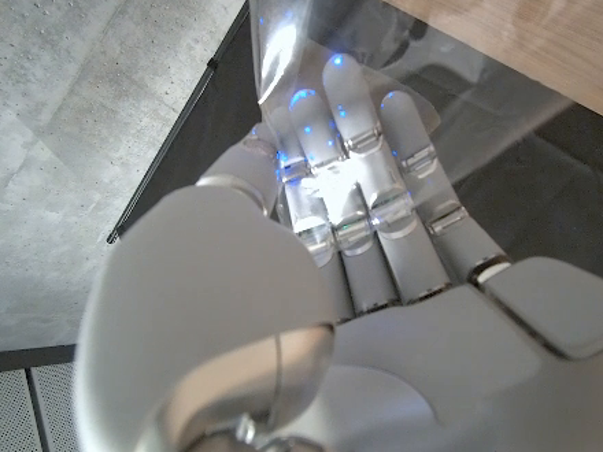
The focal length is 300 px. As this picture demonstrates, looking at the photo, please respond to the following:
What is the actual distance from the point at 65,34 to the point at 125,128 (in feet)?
0.781

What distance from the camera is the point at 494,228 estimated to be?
42.8cm

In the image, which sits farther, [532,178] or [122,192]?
[122,192]

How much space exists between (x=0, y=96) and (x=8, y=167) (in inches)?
6.82

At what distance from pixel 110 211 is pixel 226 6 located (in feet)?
2.327

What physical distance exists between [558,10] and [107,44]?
3.108 feet

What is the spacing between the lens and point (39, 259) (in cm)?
105.4

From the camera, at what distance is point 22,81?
785 mm

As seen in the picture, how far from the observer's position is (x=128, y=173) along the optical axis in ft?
3.461

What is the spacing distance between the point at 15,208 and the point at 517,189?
3.974 ft

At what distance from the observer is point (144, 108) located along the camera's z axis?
0.973 metres

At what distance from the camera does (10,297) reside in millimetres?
1071

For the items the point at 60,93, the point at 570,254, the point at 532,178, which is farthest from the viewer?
the point at 60,93

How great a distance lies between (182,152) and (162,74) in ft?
0.735

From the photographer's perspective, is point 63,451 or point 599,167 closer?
point 599,167

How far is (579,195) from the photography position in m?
0.379

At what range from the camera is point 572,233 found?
37.5 centimetres

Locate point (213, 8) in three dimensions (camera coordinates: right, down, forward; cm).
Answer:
(-24.6, -57.1, 92.4)

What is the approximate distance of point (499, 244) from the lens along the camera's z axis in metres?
0.420

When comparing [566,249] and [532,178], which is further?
[532,178]

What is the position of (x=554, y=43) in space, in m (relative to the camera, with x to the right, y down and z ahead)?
(0.327, -0.217, 0.367)

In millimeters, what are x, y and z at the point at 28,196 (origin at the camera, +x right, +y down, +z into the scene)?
(-745, -73, 930)

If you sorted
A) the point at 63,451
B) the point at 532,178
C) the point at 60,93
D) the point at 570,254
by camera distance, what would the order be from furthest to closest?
the point at 63,451
the point at 60,93
the point at 532,178
the point at 570,254
